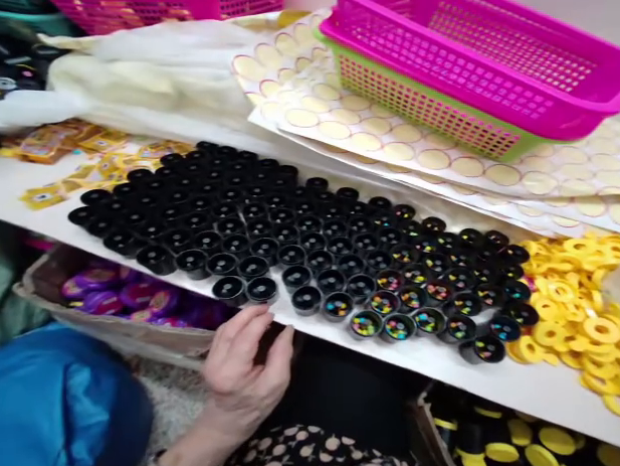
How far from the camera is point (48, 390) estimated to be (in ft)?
1.808

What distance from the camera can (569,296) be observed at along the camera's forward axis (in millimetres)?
328

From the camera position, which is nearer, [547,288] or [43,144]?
[547,288]

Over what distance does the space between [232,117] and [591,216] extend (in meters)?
0.500

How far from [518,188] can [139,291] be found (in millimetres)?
563

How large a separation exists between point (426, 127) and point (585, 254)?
27.3cm

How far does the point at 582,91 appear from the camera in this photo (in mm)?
369

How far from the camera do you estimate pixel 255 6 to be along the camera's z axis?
1.593 ft

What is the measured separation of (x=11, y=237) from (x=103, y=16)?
562 millimetres

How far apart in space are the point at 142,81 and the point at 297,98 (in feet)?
0.777

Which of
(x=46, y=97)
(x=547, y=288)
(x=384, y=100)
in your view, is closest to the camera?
(x=547, y=288)

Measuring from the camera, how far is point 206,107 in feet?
1.487

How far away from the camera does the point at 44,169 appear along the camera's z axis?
1.596 ft

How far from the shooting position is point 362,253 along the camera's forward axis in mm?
381

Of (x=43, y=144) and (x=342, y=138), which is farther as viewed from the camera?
(x=43, y=144)

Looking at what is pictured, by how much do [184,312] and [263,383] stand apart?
259 millimetres

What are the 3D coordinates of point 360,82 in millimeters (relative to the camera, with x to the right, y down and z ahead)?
(66, -257, 384)

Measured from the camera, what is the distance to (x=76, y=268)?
574 millimetres

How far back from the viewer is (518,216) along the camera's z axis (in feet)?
1.190

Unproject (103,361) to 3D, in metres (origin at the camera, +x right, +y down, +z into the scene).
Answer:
(-0.347, 0.287, 0.642)

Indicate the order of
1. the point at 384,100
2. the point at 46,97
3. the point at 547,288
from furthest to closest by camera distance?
the point at 46,97, the point at 384,100, the point at 547,288

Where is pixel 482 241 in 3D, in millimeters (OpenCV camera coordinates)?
(213, 14, 371)

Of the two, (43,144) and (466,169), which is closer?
(466,169)
